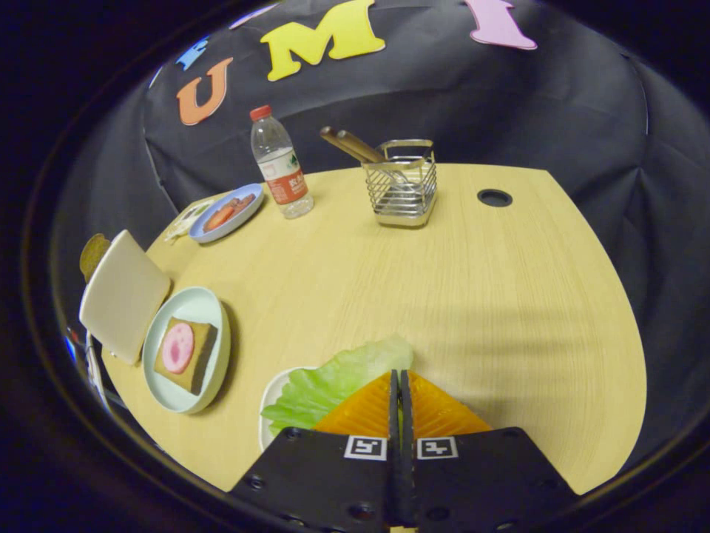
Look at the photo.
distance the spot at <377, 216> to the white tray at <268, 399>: 27.8 cm.
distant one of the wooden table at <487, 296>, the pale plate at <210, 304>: The pale plate.
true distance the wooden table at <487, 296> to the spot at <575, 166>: 63.2 cm.
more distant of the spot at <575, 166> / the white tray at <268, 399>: The spot at <575, 166>.
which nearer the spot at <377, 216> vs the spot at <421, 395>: The spot at <421, 395>.
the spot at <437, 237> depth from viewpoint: 28.5 cm.
